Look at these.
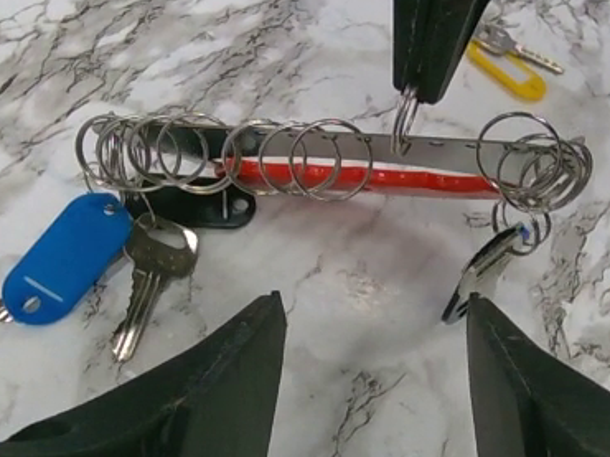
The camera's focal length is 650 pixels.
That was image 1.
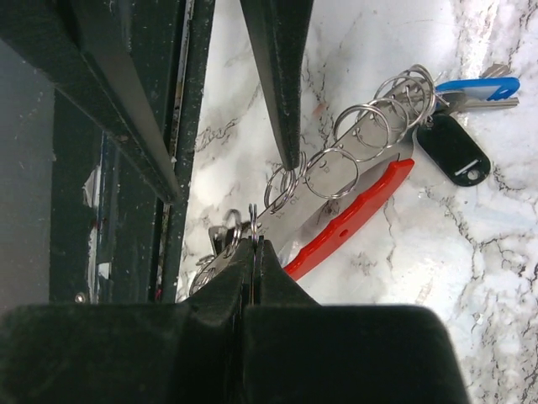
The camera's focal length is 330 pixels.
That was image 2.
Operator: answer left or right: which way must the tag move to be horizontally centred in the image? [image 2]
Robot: Left.
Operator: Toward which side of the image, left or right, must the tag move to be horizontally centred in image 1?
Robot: Left.
